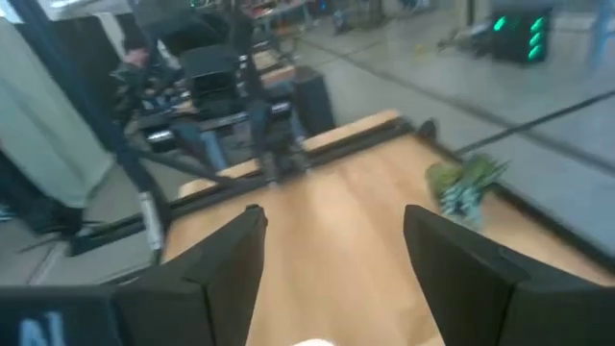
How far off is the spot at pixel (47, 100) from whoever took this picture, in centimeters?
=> 266 centimeters
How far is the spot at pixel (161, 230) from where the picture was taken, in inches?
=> 31 inches
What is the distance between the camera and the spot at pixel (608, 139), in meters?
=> 1.83 meters
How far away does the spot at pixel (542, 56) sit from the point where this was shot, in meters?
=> 2.90 meters
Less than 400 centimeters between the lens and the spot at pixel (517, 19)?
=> Yes
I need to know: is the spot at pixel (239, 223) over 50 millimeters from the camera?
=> Yes
